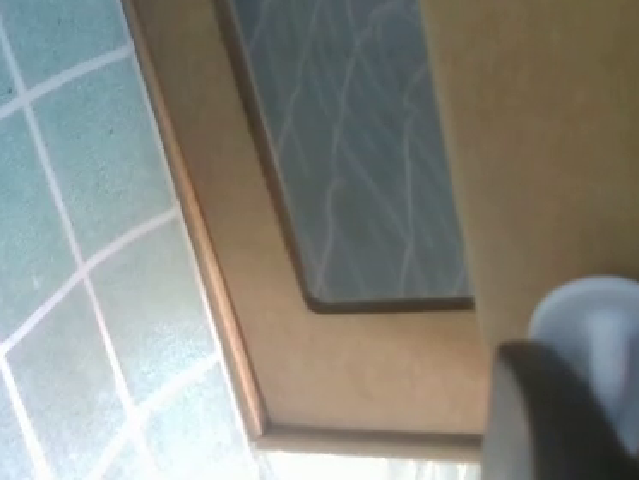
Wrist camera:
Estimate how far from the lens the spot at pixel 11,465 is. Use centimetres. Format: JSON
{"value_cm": 22.4}
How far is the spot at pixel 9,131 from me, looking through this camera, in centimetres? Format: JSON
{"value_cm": 22.7}
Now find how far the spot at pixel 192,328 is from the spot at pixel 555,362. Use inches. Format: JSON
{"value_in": 7.2}
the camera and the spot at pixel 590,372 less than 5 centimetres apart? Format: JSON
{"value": false}
